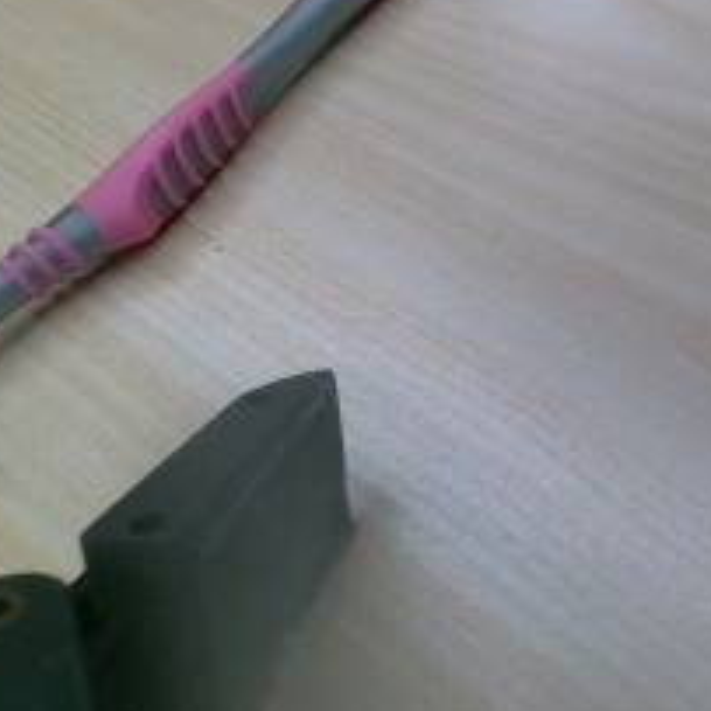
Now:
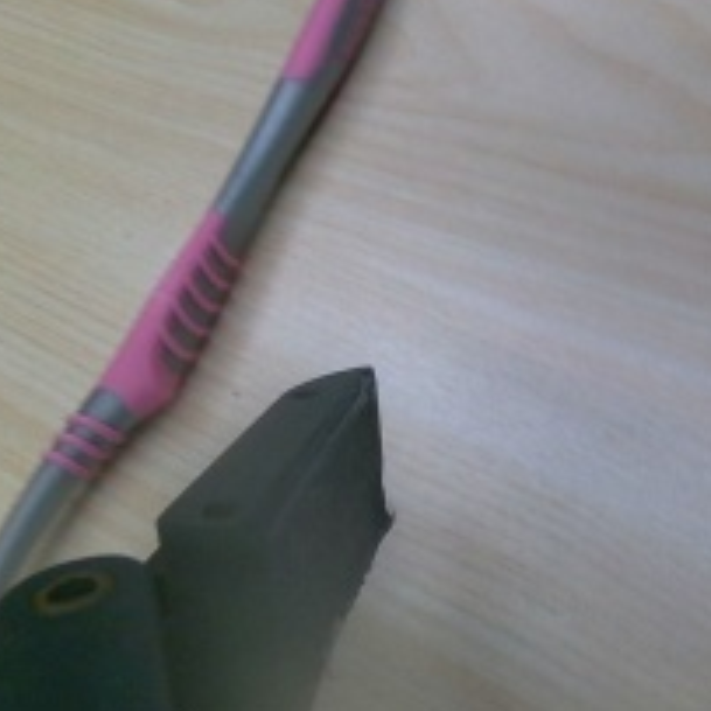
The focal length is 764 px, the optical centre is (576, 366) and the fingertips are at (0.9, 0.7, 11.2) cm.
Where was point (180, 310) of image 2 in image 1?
[180, 148]
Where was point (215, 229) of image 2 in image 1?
[234, 79]
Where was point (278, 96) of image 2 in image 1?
out of view
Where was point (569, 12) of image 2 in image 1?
out of view
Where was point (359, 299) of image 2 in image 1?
[370, 180]
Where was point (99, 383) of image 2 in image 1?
[74, 200]
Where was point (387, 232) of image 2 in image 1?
[411, 125]
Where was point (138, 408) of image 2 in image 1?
[110, 238]
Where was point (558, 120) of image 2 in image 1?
[606, 53]
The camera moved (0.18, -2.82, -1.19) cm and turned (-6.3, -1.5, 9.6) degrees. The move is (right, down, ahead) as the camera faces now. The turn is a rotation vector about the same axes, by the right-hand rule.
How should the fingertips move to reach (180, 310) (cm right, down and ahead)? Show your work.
Match in image 1: (180, 148)
Lens distortion: small
Without the rotation = (180, 148) rotated by (6.3, 1.5, -9.6) degrees = (154, 128)
Shift in y = 128 - 310 = -182 px
Pixels from centre = 128 - 366 = -238 px
Depth = (focal length * move down - pixels from centre * move ahead) / shift = (764 * (-2.82) - (-238) * (-1.19)) / (-182) = (-2154.48 - 283.22) / (-182) = -2437.7 / (-182) = 13.4 cm
Right of the camera = (x - centre x) * depth / focal length = (180 - 576) * 13.4 / 764 = -6.9 cm
Down from the camera = (y - centre y) * depth / focal length = (310 - 366) * 13.4 / 764 = -1.0 cm
Offset = (right, down, depth) - fingertips = (-6.9, -1.0, 13.4) - (0.9, 0.7, 11.2) = (-7.8, -1.7, 2.2) cm
If I closed now, would that point be between the fingertips? no
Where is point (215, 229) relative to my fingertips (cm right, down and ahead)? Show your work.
Match in image 1: (234, 79)
Lens distortion: small
Without the rotation = (234, 79) rotated by (6.3, 1.5, -9.6) degrees = (192, 46)
Shift in y = 46 - 229 = -183 px
Pixels from centre = 46 - 366 = -320 px
Depth = (focal length * move down - pixels from centre * move ahead) / shift = (764 * (-2.82) - (-320) * (-1.19)) / (-183) = (-2154.48 - 380.8) / (-183) = -2535.28 / (-183) = 13.9 cm
Right of the camera = (x - centre x) * depth / focal length = (215 - 576) * 13.9 / 764 = -6.6 cm
Down from the camera = (y - centre y) * depth / focal length = (229 - 366) * 13.9 / 764 = -2.5 cm
Offset = (right, down, depth) - fingertips = (-6.6, -2.5, 13.9) - (0.9, 0.7, 11.2) = (-7.5, -3.2, 2.7) cm
If I closed now, would that point be between the fingertips? no
